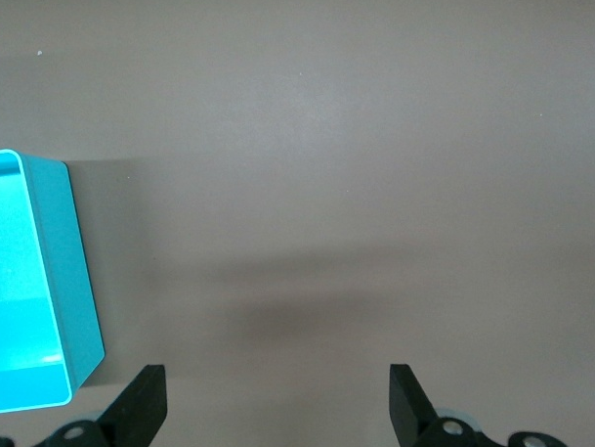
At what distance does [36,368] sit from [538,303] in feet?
2.51

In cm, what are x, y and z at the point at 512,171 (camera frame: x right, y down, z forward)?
(30.7, -7.4, 53.4)

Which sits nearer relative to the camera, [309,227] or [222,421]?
[309,227]

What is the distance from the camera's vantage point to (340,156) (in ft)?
1.75

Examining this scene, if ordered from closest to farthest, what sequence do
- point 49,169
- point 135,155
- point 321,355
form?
point 49,169
point 135,155
point 321,355

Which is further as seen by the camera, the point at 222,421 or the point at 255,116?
the point at 222,421

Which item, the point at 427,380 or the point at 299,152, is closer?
the point at 299,152

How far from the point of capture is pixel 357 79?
520 mm

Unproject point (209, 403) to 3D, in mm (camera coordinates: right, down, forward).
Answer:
(-137, 281, 587)

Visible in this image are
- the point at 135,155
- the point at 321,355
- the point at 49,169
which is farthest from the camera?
the point at 321,355

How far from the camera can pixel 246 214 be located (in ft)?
1.79

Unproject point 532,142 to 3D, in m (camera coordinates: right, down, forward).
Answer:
(0.334, -0.115, 0.529)

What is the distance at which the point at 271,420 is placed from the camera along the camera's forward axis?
59.0cm

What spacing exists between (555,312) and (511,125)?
0.949ft

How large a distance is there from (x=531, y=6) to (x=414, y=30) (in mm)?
160

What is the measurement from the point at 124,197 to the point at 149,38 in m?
0.22

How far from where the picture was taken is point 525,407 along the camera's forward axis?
584 millimetres

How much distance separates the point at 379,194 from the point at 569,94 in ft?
0.97

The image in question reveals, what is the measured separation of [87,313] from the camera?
542 millimetres

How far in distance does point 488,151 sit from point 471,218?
98 mm

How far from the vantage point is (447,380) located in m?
0.58

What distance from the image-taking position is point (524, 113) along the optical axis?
20.61 inches

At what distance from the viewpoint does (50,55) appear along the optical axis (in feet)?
1.70
